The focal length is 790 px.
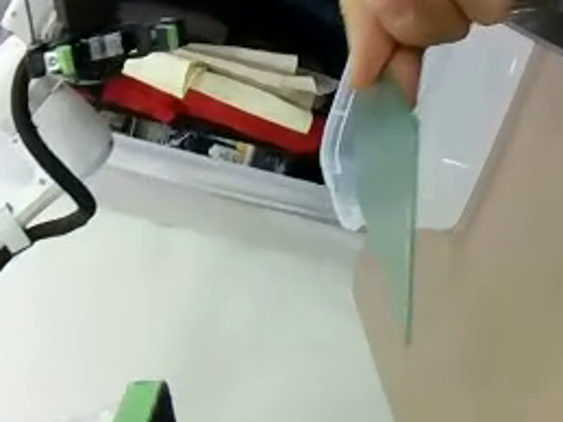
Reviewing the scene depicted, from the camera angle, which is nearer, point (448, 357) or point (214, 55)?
point (448, 357)

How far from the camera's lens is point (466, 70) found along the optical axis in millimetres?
604

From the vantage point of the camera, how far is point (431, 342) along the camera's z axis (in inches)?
27.15

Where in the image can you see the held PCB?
[390, 194]

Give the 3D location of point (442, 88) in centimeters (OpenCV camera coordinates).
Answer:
(12.7, -9.7, 60.8)

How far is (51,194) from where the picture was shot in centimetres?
87.3

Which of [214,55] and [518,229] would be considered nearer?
[518,229]

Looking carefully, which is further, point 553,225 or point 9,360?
point 9,360

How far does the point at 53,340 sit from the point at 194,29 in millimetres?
867

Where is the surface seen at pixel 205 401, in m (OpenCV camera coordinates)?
(-0.208, 0.506, 2.049)

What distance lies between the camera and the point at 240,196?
2143mm

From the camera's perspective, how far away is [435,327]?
0.69 metres

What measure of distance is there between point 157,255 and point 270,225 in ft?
1.02

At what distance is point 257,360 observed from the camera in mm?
2012

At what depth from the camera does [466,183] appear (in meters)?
0.67

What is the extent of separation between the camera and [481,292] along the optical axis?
2.030 ft

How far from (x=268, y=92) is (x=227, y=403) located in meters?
0.82

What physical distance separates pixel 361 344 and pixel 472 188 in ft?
4.59
